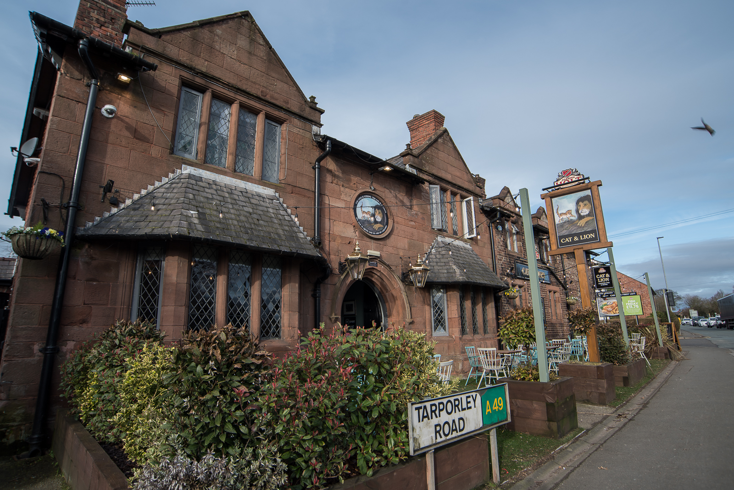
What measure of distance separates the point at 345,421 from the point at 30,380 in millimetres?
5157

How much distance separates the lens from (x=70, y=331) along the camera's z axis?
5996 mm

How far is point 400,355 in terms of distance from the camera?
414cm

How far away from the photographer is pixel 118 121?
23.2 feet

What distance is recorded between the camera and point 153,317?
6.72 m

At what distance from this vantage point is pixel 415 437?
3.73m

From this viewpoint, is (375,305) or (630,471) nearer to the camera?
(630,471)

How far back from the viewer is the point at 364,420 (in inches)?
148

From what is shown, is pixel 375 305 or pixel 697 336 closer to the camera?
pixel 375 305

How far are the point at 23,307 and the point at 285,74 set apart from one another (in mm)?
7574

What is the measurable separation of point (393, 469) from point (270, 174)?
7431mm

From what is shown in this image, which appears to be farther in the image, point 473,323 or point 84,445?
point 473,323

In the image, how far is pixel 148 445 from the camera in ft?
11.9

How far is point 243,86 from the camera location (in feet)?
29.7

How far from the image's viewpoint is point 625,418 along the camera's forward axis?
7637 millimetres

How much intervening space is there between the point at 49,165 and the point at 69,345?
2942 mm

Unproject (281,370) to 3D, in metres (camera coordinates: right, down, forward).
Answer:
(-0.79, 1.16, 3.48)

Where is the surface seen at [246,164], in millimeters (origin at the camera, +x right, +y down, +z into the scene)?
(-2857, -1914, 8945)

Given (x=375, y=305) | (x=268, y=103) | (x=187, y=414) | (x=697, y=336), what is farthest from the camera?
(x=697, y=336)

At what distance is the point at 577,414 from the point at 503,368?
299cm

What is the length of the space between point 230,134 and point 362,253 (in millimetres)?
4541

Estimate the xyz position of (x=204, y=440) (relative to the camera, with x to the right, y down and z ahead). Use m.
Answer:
(-1.31, 1.57, 3.04)

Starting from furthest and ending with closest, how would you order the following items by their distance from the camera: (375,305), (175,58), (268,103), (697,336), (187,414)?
(697,336), (375,305), (268,103), (175,58), (187,414)
